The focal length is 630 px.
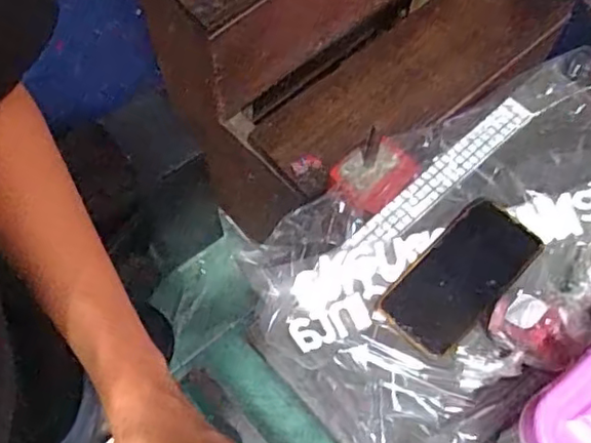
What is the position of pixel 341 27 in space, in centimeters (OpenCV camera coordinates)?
(8.8, -37.9, 124.2)

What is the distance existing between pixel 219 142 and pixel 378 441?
2.488 ft

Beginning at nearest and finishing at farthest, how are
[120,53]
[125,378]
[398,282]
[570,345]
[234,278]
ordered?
[125,378] < [570,345] < [398,282] < [120,53] < [234,278]

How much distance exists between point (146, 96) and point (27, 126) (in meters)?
0.758

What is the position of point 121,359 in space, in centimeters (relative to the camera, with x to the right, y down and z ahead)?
(-11.8, 9.4, 42.3)

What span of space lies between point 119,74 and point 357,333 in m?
0.750

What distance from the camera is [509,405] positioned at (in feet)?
1.830

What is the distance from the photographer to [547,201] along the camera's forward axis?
0.652m

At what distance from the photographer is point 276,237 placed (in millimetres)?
577

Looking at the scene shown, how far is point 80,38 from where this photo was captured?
1.082 m

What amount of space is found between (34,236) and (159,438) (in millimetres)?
158

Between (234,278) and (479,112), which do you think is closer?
(479,112)

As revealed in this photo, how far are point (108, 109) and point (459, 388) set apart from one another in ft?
2.765

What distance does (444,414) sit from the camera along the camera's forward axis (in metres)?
0.566

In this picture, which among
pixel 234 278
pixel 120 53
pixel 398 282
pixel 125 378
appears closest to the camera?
pixel 125 378

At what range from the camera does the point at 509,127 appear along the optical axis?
0.687 m

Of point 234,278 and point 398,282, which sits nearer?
point 398,282

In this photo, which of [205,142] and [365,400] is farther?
[205,142]

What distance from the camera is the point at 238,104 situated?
1163 millimetres

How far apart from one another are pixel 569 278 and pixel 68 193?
45.1 centimetres

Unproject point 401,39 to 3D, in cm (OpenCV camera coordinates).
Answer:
(20.0, -34.5, 121.3)

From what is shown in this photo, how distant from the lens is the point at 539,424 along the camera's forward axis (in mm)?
429

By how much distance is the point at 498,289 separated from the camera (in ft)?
1.986
